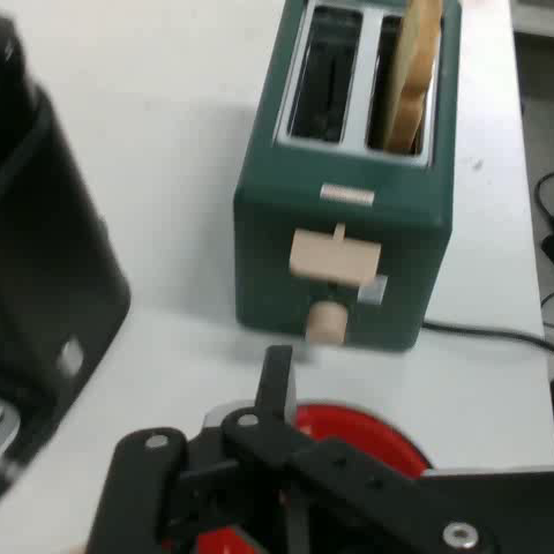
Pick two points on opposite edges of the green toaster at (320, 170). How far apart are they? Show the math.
Real size: about 12.1 cm
Endpoints: (242, 167), (452, 176)
Size in the image = sqrt((452 - 242)^2 + (176 - 167)^2) = 210 px
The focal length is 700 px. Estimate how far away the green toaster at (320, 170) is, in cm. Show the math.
Depth = focal length * real size / size in the image = 700 * 12.1 / 210 = 40.3 cm
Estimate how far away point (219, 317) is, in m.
0.522
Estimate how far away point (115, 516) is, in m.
0.106
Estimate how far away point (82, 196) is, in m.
0.410
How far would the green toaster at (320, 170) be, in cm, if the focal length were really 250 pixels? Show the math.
Depth = focal length * real size / size in the image = 250 * 12.1 / 210 = 14.4 cm
